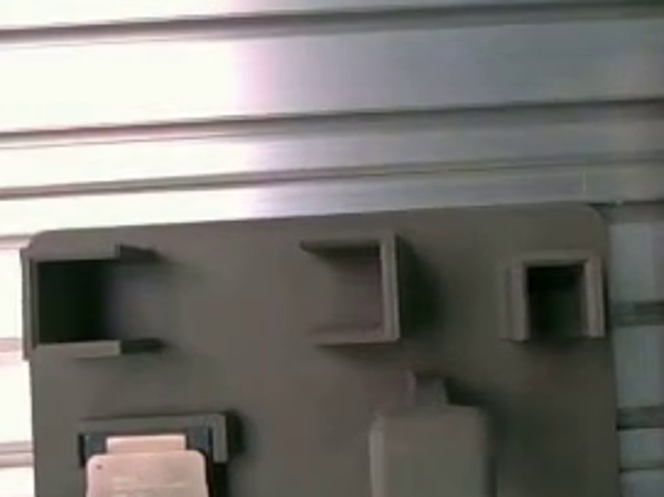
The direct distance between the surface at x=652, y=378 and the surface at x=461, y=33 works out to 0.152 meters.
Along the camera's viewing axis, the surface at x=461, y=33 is 0.374 meters out.
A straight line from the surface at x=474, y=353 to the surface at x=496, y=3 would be 0.135 meters long.
